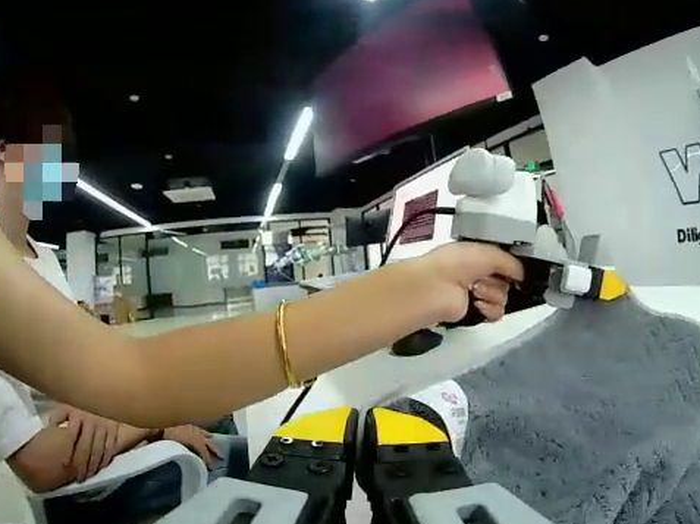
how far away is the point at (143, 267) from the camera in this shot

514.9 cm

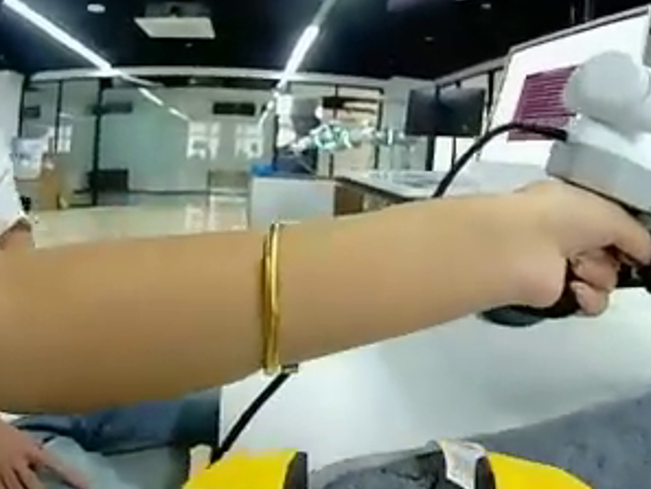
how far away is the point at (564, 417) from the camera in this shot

23.1 cm

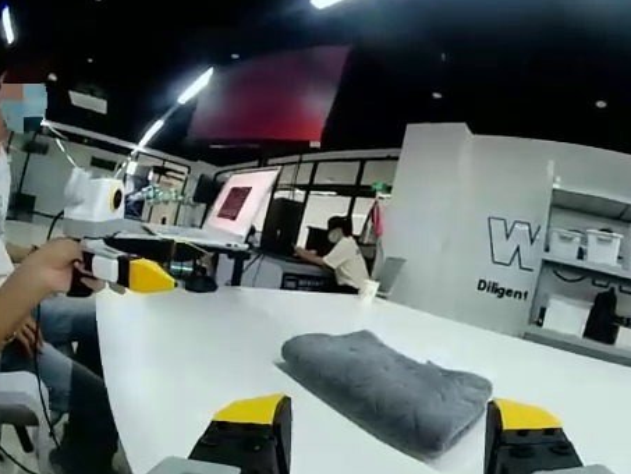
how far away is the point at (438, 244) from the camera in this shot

273.7 cm

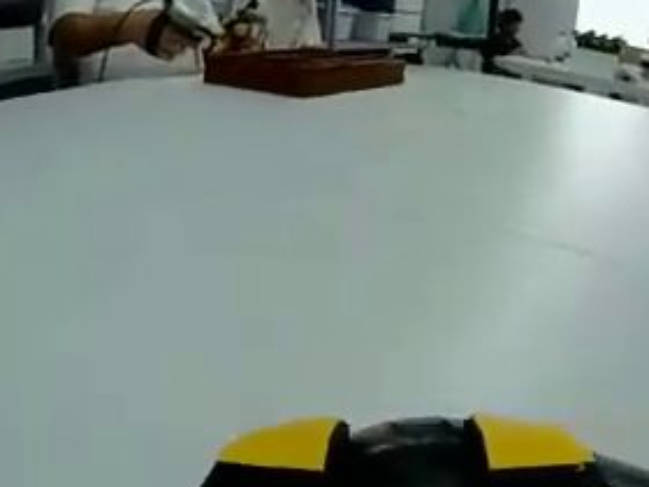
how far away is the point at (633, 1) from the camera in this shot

408.6 cm

